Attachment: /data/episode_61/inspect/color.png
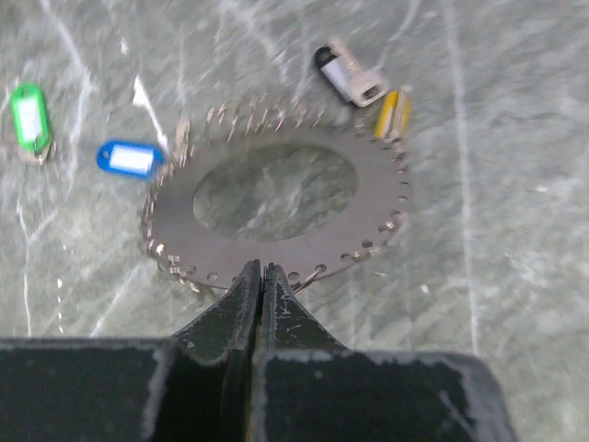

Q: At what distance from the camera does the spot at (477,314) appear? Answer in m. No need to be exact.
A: 0.25m.
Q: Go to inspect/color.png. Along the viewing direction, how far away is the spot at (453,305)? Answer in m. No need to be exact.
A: 0.25m.
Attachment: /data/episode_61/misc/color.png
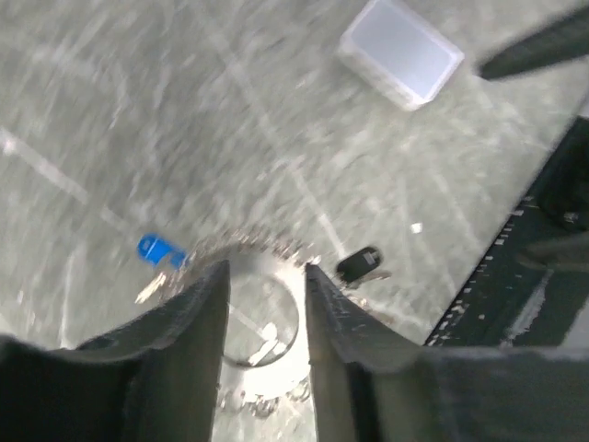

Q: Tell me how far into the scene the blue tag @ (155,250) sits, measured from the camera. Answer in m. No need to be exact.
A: 0.36m.
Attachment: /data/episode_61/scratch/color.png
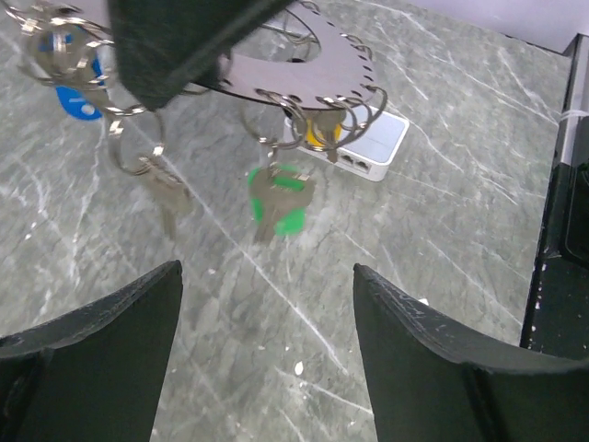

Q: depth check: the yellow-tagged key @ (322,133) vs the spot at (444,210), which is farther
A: The spot at (444,210).
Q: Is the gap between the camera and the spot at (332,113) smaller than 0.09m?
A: Nope.
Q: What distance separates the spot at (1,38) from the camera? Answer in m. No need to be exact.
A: 0.43m.
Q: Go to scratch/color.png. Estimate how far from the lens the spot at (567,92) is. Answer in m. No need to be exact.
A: 0.49m.
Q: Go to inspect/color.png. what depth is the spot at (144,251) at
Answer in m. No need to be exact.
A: 0.26m.
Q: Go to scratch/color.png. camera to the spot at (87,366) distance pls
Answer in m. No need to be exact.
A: 0.08m.
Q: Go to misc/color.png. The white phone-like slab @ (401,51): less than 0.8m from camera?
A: Yep.
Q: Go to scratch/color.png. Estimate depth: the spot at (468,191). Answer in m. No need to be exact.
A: 0.37m.
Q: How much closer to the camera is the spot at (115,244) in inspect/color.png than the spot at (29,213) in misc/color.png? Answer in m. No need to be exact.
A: 0.08m.
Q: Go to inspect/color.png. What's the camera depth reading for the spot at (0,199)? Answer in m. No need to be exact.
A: 0.26m.
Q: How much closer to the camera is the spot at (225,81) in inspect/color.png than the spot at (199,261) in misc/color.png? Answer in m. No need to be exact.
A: 0.09m.
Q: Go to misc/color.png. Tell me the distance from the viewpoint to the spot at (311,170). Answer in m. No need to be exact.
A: 0.39m.
